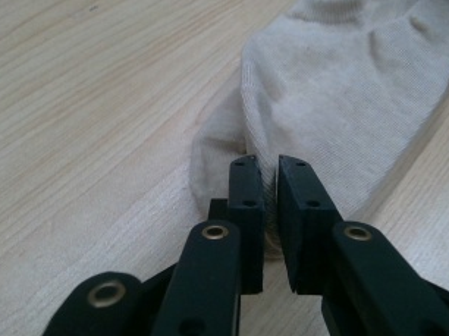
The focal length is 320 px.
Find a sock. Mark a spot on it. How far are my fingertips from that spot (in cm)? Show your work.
Where the fingertips would meet: at (263, 185), depth: about 11.4 cm
Sock: at (347, 65), depth: about 16.6 cm
Ahead = object depth - fingertip depth = 16.6 - 11.4 = 5.2 cm
Right of the fingertips: about 4.8 cm
Down from the fingertips: about -5.9 cm
Straight-line distance = sqrt(ahead^2 + right^2 + down^2) = sqrt(5.2^2 + 4.8^2 + (-5.9)^2) = 9.2 cm
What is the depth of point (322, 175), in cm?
12.5
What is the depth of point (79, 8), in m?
0.193
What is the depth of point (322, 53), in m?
0.167
